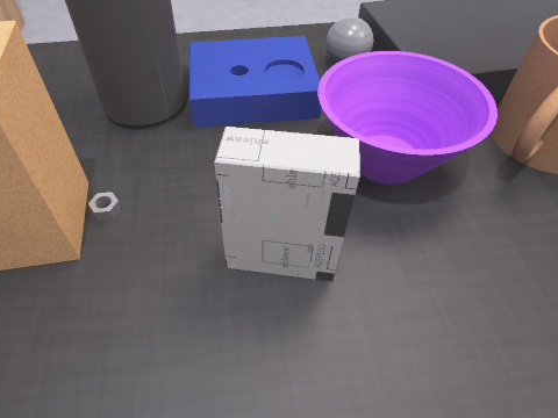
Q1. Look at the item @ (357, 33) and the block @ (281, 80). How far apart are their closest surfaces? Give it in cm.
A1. 1.8cm.

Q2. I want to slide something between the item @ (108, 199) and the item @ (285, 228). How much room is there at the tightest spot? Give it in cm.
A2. 7.6cm.

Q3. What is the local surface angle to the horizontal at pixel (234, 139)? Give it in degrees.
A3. 0°.

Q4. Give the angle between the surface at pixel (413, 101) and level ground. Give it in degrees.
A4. 61°.

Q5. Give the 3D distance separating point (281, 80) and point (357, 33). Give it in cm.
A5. 7.8cm.

